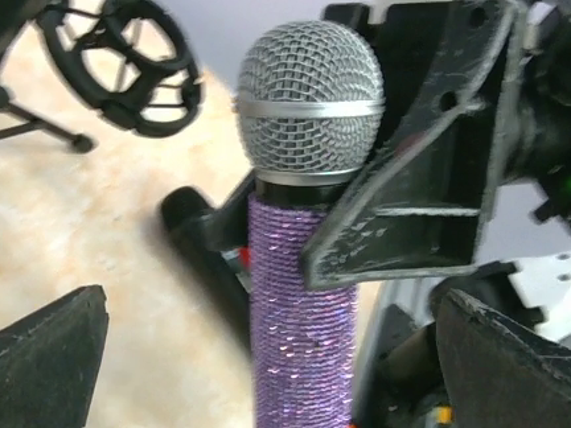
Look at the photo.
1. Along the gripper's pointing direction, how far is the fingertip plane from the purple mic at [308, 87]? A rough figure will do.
It's 3 in.
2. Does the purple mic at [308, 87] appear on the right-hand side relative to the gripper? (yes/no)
Yes.
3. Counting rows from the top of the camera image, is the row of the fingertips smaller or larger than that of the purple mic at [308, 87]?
The row number is larger for the fingertips.
